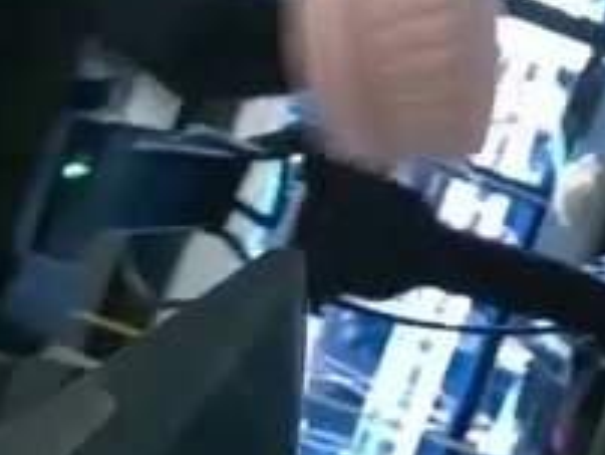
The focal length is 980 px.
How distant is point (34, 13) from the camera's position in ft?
0.83

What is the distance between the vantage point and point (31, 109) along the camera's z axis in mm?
259

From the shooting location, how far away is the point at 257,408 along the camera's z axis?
8.5cm

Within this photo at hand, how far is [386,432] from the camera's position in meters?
3.56

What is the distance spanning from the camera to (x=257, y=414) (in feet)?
0.28

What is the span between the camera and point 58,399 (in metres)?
0.07

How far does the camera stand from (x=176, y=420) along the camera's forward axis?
69 mm

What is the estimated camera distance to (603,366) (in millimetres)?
988

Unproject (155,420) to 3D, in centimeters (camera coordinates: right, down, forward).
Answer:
(-1.0, 1.3, 7.0)

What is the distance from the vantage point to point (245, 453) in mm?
83

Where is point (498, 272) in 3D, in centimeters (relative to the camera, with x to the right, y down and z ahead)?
(12.5, 2.8, 61.8)
